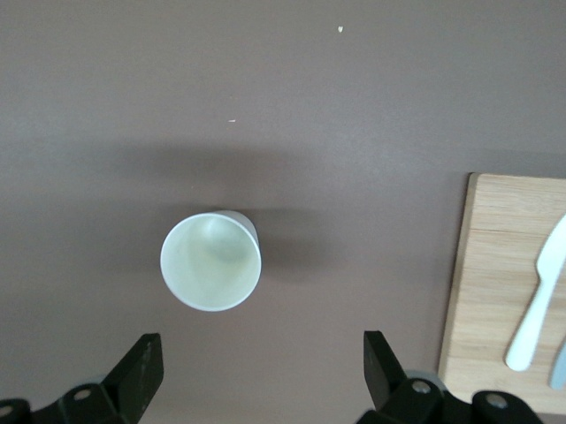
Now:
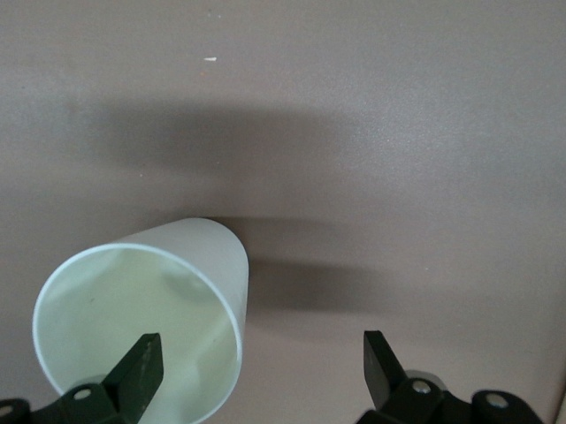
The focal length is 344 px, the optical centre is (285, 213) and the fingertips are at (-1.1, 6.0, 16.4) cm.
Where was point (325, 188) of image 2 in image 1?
[304, 192]
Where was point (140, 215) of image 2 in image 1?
[188, 210]
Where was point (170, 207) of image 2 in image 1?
[206, 204]
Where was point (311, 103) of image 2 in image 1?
[293, 143]
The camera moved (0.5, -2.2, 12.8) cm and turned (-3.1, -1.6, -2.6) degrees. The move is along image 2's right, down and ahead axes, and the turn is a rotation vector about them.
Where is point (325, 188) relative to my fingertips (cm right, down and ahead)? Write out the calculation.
In image 1: (304, 192)
Lens distortion: small
With the camera's turn undone = (304, 192) rotated by (3.1, 1.6, 2.6) degrees = (315, 174)
Disparity in y = 174 − 188 = -14 px
Pixels from centre = 174 − 213 = -39 px
Depth = (focal length × move down − pixels from centre × move ahead) / disparity = (344 × (-2.2) − (-39) × 12.8) / (-14) = (-756.8 − (-499.2)) / (-14) = -257.6 / (-14) = 18.4 cm
Right of the camera = (x − centre x) × depth / focal length = (325 − 285) × 18.4 / 344 = 2.1 cm
Down from the camera = (y − centre y) × depth / focal length = (188 − 213) × 18.4 / 344 = -1.3 cm
From the fingertips = (right, down, depth) − fingertips = (2.1, -1.3, 18.4) − (-1.1, 6.0, 16.4) = (3.2, -7.3, 2.0) cm
Between the fingers? no
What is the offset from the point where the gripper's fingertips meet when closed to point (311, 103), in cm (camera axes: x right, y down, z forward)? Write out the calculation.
In image 1: (293, 143)
Lens distortion: small
With the camera's turn undone = (293, 143) rotated by (3.1, 1.6, 2.6) degrees = (306, 124)
Disparity in y = 124 − 103 = 21 px
Pixels from centre = 124 − 213 = -89 px
Depth = (focal length × move down − pixels from centre × move ahead) / disparity = (344 × (-2.2) − (-89) × 12.8) / 21 = (-756.8 − (-1139.2)) / 21 = 382.4 / 21 = 18.2 cm
Right of the camera = (x − centre x) × depth / focal length = (311 − 285) × 18.2 / 344 = 1.4 cm
Down from the camera = (y − centre y) × depth / focal length = (103 − 213) × 18.2 / 344 = -5.8 cm
From the fingertips = (right, down, depth) − fingertips = (1.4, -5.8, 18.2) − (-1.1, 6.0, 16.4) = (2.5, -11.8, 1.8) cm
Between the fingers? no
